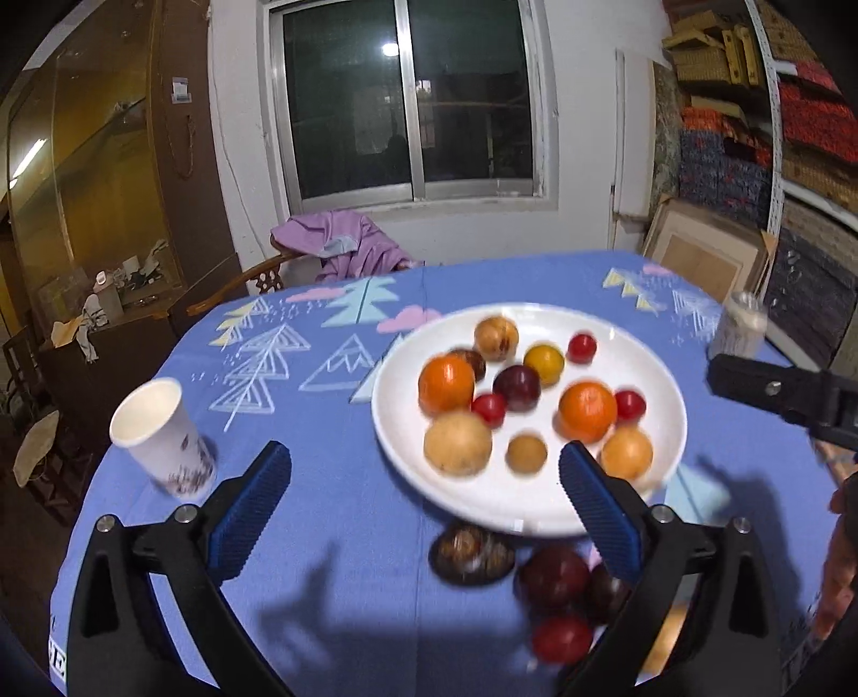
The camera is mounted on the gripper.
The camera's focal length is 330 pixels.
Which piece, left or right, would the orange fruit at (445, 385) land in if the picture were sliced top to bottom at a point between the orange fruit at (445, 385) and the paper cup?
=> right
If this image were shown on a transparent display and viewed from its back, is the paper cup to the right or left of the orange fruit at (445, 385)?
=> right
